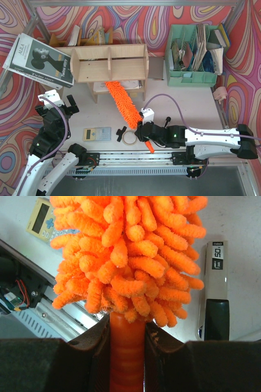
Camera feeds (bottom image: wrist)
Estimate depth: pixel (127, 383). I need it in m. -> 0.106 m
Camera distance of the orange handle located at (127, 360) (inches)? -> 4.1 in
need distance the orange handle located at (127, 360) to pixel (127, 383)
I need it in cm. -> 1.7 cm
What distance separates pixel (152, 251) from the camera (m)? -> 0.083 m
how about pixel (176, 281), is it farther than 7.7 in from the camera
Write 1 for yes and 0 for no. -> 0
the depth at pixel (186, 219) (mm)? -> 89 mm
